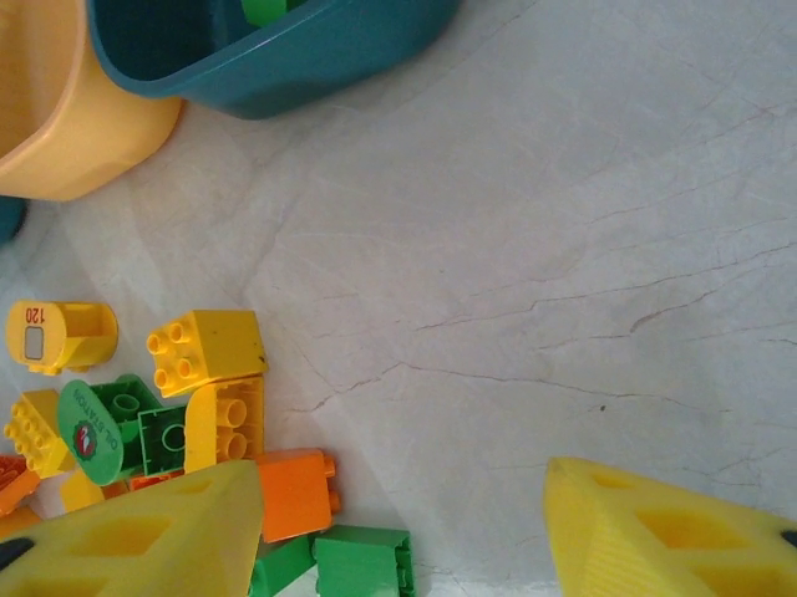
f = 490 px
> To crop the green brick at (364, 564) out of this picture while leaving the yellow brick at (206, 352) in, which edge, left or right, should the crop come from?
Right
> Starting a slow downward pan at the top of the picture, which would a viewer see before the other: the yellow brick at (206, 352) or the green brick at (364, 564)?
The yellow brick
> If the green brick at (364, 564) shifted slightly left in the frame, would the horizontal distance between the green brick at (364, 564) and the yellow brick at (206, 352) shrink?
Yes
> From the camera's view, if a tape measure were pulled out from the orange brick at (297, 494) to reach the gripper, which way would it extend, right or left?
Right
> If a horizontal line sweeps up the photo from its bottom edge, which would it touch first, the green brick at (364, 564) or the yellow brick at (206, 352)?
The green brick
